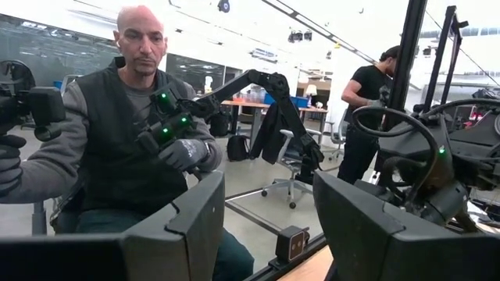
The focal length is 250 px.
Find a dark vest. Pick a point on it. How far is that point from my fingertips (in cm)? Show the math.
Where the fingertips would meet: pixel (273, 181), depth ≈ 10.9 cm
Dark vest: pixel (134, 184), depth ≈ 74.6 cm
Ahead = object depth − fingertip depth = 74.6 − 10.9 = 63.7 cm
Right of the fingertips ≈ -34.6 cm
Down from the fingertips ≈ 11.7 cm
Straight-line distance = √(ahead² + right² + down²) = √(63.7² + (-34.6)² + 11.7²) = 73.4 cm
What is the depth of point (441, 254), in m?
0.045
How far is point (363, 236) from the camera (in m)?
0.069
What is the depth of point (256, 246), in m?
1.965
